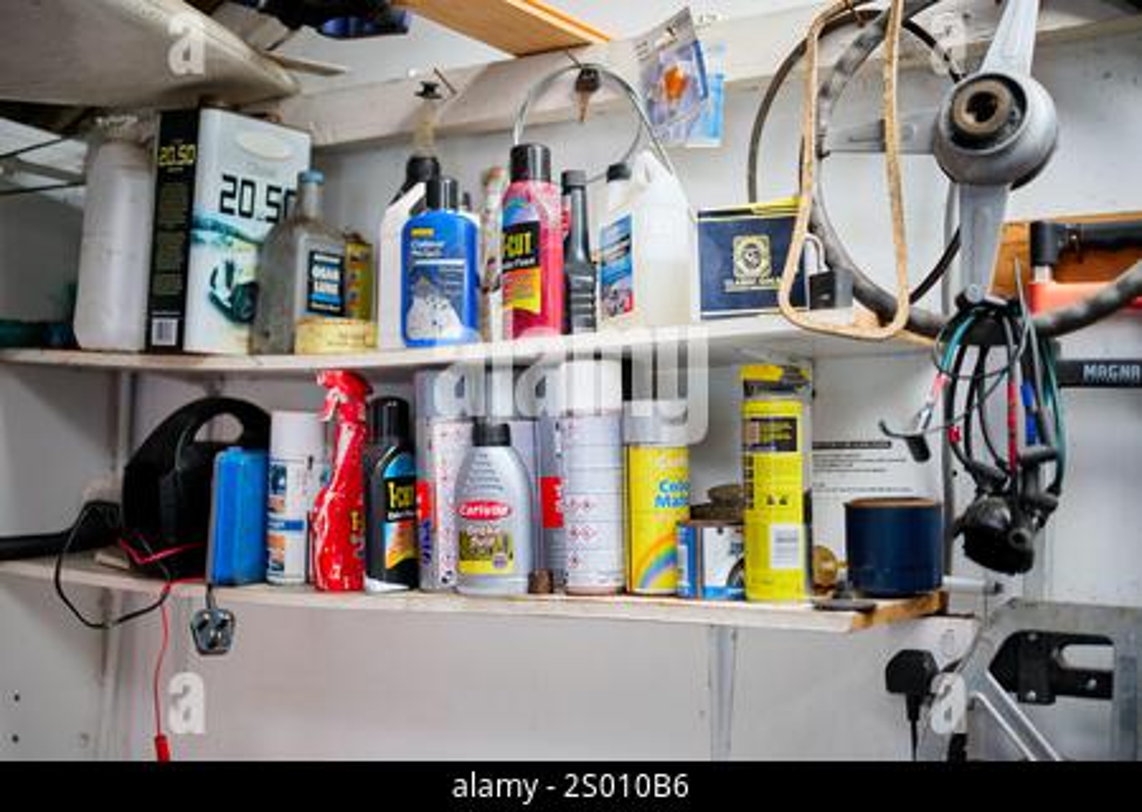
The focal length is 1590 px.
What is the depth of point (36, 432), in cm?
225.5
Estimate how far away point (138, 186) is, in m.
2.080
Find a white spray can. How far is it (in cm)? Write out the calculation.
Location: (592, 475)
Edge pixels: (590, 361), (595, 592)
Size in the image = sqrt((595 - 590)**2 + (592 - 361)**2) = 231 px
Actual size ~ 25.2 cm
Distance from the camera = focal length * actual size / size in the image = 1590 * 25.2 / 231 = 173.5 cm
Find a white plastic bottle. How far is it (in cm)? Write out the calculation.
Location: (115, 244)
Edge pixels: (110, 351), (123, 130)
Size in the image = sqrt((123 - 110)**2 + (351 - 130)**2) = 221 px
Actual size ~ 28.6 cm
Distance from the camera = focal length * actual size / size in the image = 1590 * 28.6 / 221 = 205.8 cm
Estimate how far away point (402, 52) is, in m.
2.235
